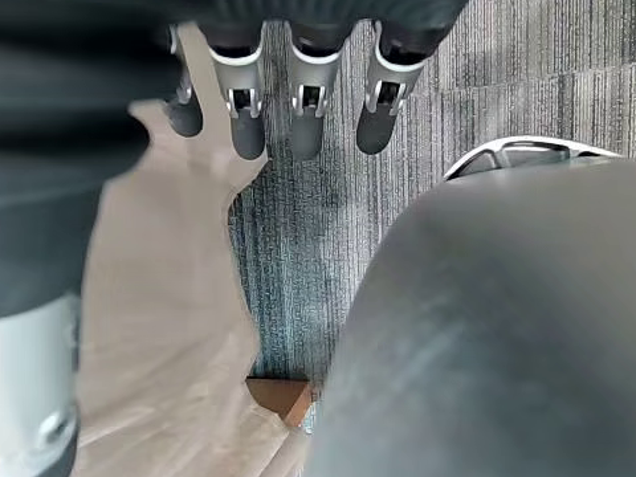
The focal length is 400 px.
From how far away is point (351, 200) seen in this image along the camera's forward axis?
636mm

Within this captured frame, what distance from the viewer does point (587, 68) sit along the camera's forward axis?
1.809ft

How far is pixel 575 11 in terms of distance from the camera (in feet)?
1.786

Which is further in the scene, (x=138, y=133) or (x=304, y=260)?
(x=304, y=260)

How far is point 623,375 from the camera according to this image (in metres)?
0.107

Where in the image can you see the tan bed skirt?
[174, 354]

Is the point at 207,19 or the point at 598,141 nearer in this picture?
the point at 207,19

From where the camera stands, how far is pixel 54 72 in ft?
0.154

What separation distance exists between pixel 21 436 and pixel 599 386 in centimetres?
12.9

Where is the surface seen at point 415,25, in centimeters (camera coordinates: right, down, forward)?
(1.9, -4.1, 8.1)

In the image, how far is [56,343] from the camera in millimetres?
65

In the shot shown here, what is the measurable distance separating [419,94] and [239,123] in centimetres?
49.5

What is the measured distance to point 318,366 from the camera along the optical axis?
689 mm

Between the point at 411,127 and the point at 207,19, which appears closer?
the point at 207,19

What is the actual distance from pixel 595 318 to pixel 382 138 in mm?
92

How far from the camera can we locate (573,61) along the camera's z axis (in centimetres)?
55.4

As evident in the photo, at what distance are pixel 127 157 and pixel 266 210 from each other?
609 mm

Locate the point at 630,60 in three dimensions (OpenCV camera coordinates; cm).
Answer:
(38.6, -22.1, 53.7)
